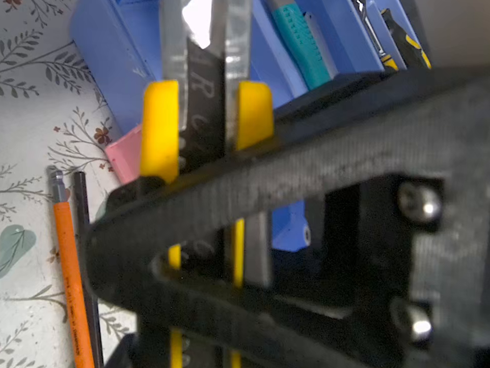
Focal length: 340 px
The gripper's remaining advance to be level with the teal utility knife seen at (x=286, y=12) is 10.3 inches.
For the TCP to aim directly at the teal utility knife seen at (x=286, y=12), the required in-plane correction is 2.9 inches right and 2.2 inches up.
